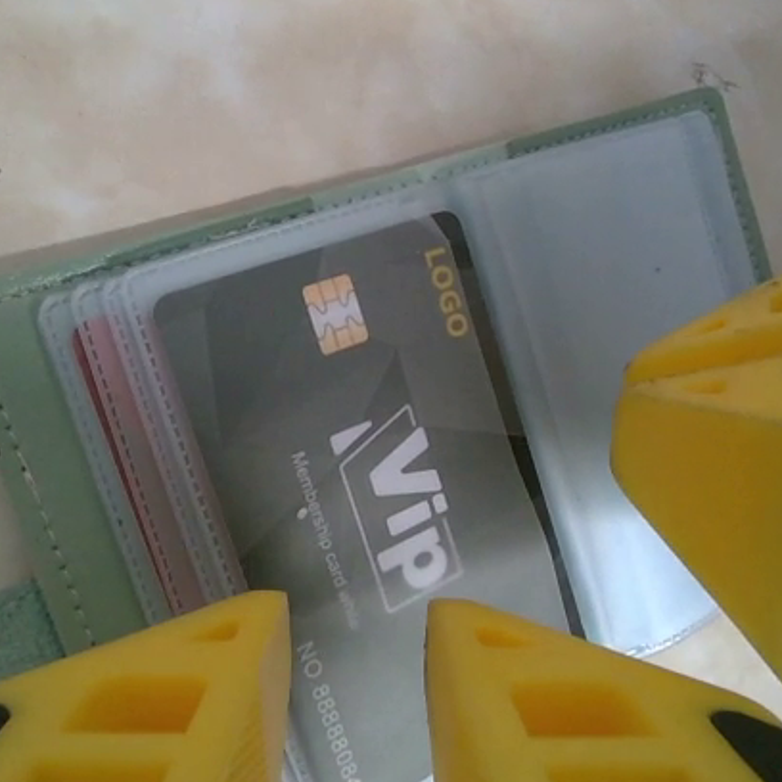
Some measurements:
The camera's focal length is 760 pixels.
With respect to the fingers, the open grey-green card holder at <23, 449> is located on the left.
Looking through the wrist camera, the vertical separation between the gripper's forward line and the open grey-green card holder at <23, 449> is 1.6 cm up.
